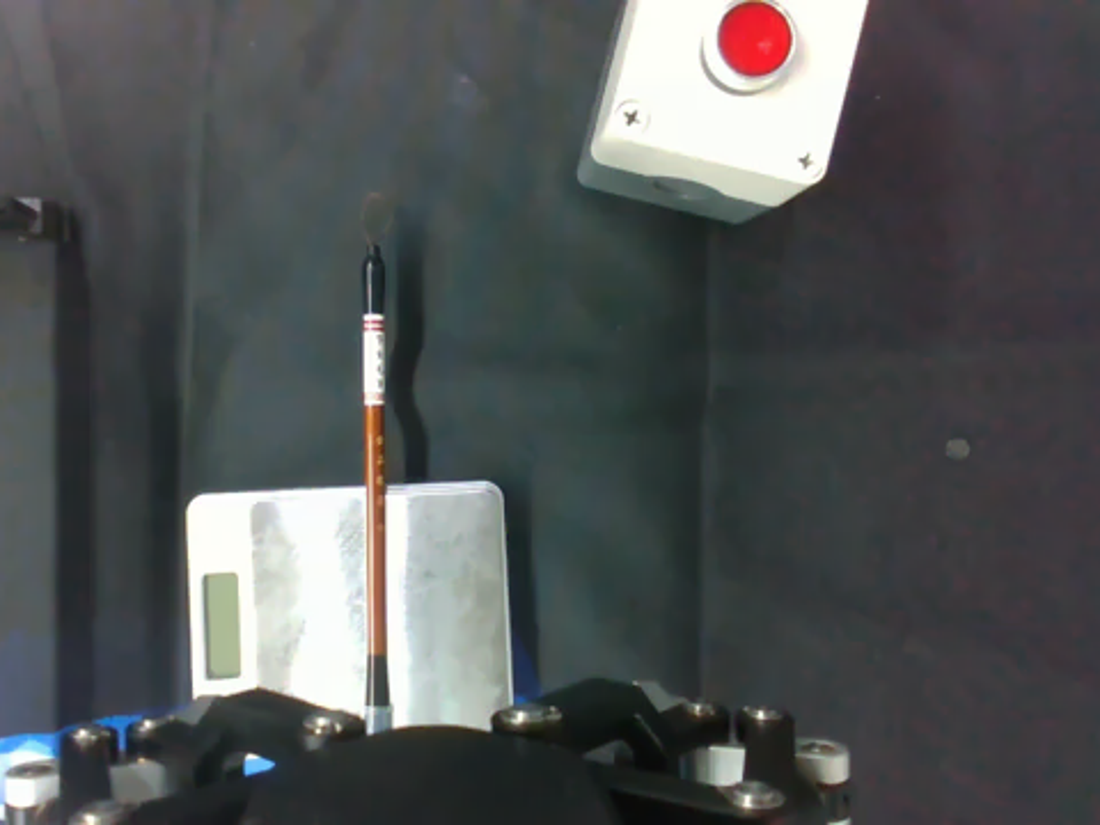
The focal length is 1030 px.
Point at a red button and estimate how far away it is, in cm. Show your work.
Location: (748, 56)
Edge pixels: (718, 38), (791, 38)
Size in the image = 791 - 718 = 73 px
Actual size ~ 2.3 cm
Depth = focal length * actual size / size in the image = 1030 * 2.3 / 73 = 32.5 cm
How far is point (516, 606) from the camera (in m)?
0.427
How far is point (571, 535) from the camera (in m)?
0.428
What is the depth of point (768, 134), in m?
0.347
